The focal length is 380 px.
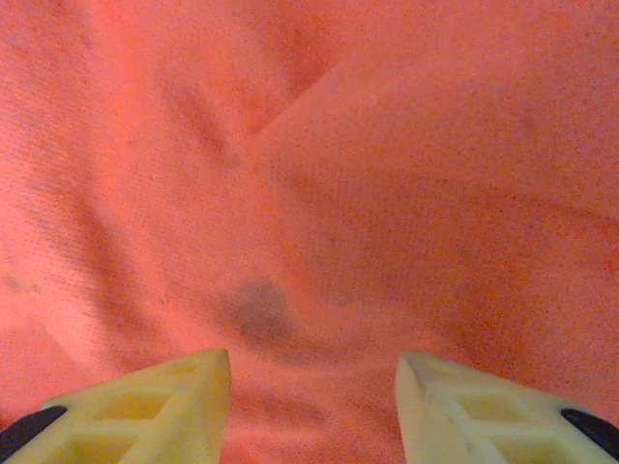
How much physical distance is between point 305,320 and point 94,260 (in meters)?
0.07

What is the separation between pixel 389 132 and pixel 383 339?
6.1 centimetres

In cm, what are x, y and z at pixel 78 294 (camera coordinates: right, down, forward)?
(-7.6, 2.1, 12.5)

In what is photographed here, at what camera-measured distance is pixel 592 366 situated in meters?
0.10

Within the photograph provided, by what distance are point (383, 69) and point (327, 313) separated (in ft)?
0.23

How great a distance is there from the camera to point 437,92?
9.6cm

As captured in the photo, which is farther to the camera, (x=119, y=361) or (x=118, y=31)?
(x=119, y=361)

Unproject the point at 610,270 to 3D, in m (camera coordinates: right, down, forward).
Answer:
(0.078, 0.010, 0.096)

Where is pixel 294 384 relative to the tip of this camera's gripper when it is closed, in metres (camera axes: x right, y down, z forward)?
(-0.006, 0.018, 0.034)

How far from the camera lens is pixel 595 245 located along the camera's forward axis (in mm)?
96

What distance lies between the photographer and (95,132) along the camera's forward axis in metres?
0.11

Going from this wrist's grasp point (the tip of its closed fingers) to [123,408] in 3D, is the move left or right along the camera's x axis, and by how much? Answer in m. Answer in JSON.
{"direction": "left", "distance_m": 0.036}

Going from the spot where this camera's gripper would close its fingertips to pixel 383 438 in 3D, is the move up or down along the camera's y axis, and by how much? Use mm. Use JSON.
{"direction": "down", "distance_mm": 37}

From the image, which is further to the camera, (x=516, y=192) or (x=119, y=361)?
(x=119, y=361)

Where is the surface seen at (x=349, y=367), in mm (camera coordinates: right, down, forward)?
(13, 44, 122)

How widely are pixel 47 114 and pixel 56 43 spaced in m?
0.02

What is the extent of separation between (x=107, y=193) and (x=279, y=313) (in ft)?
0.21

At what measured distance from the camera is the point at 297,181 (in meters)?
0.11

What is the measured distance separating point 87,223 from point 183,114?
46 millimetres

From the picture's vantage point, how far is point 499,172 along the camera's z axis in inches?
3.83

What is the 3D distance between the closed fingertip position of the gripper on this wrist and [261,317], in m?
0.03

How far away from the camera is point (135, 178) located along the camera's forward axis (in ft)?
0.38

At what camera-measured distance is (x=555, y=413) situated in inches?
2.49

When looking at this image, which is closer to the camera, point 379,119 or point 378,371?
point 379,119

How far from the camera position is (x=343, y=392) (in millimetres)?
127
